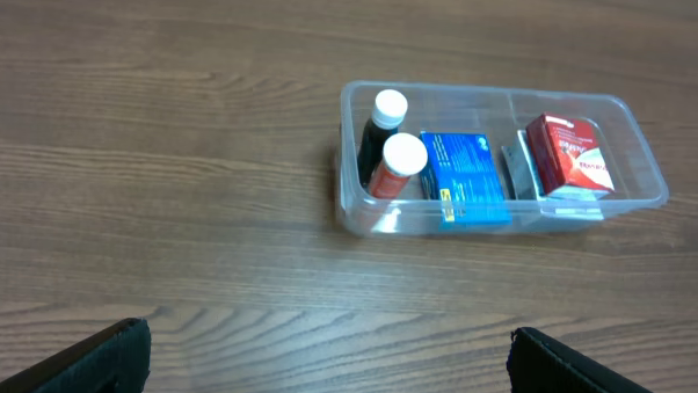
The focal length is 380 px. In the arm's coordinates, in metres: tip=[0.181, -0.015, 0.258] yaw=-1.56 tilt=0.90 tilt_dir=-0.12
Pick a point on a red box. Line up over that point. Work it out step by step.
Red box: pixel (565, 148)
Where the gripper would land: (277, 370)
Gap right in the picture ≈ 0.279 m
Gap up in the picture ≈ 0.212 m
Picture right, in the arm's axes = (cos(yaw), sin(yaw)) = (cos(-1.56), sin(-1.56)) = (0.011, -1.000)
Picture up, in the arm's axes = (-sin(yaw), cos(yaw)) = (1.000, 0.011)
Move = gap right × picture right + gap up × picture up = 0.279 × (0.011, -1.000) + 0.212 × (1.000, 0.011) = (0.215, -0.277) m
New position = tip + move = (0.181, -0.015) + (0.215, -0.277) = (0.396, -0.292) m
Length of the move = √(0.215² + (-0.277)²) = 0.351 m
Lined up before moving (within 0.02 m)? 0.351 ≥ 0.02, so no
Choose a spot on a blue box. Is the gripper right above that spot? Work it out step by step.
Blue box: pixel (459, 177)
Where the gripper would land: (277, 370)
Gap right in the picture ≈ 0.180 m
Gap up in the picture ≈ 0.190 m
Picture right, in the arm's axes = (cos(yaw), sin(yaw)) = (cos(-1.56), sin(-1.56)) = (0.011, -1.000)
Picture up, in the arm's axes = (-sin(yaw), cos(yaw)) = (1.000, 0.011)
Move = gap right × picture right + gap up × picture up = 0.180 × (0.011, -1.000) + 0.190 × (1.000, 0.011) = (0.192, -0.178) m
New position = tip + move = (0.181, -0.015) + (0.192, -0.178) = (0.373, -0.193) m
Length of the move = √(0.192² + (-0.178)²) = 0.262 m
Lined up (within 0.02 m)? 0.262 ≥ 0.02, so no
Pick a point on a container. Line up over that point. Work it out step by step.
Container: pixel (491, 111)
Where the gripper would land: (277, 370)
Gap right in the picture ≈ 0.211 m
Gap up in the picture ≈ 0.258 m
Picture right, in the arm's axes = (cos(yaw), sin(yaw)) = (cos(-1.56), sin(-1.56)) = (0.011, -1.000)
Picture up, in the arm's axes = (-sin(yaw), cos(yaw)) = (1.000, 0.011)
Move = gap right × picture right + gap up × picture up = 0.211 × (0.011, -1.000) + 0.258 × (1.000, 0.011) = (0.260, -0.208) m
New position = tip + move = (0.181, -0.015) + (0.260, -0.208) = (0.441, -0.223) m
Length of the move = √(0.260² + (-0.208)²) = 0.333 m
Lined up before moving (within 0.02 m)? 0.333 ≥ 0.02, so no
